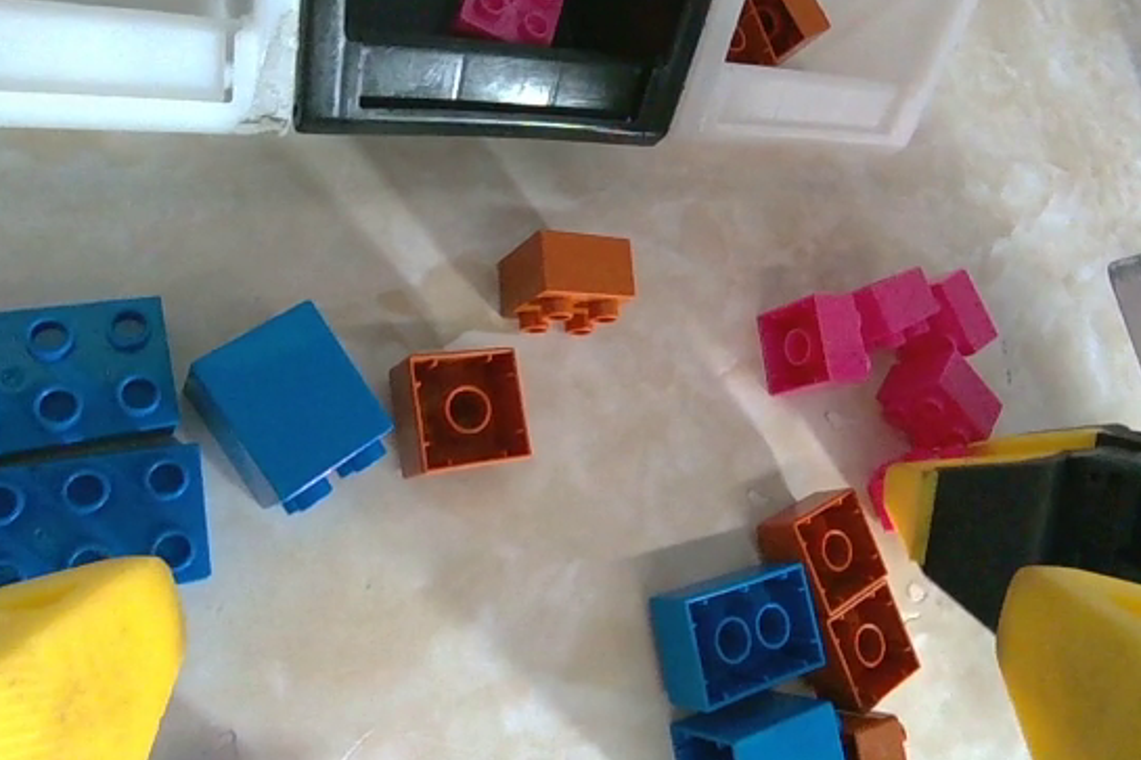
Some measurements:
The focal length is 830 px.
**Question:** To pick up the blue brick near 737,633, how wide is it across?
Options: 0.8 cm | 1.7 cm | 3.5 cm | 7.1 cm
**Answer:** 3.5 cm

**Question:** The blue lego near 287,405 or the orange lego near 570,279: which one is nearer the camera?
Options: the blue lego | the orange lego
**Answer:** the blue lego

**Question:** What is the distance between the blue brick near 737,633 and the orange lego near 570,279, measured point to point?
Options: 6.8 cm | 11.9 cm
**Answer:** 11.9 cm

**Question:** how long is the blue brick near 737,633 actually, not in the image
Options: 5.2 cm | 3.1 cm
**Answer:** 5.2 cm

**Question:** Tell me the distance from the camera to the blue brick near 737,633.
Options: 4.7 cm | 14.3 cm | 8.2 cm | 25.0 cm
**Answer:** 25.0 cm

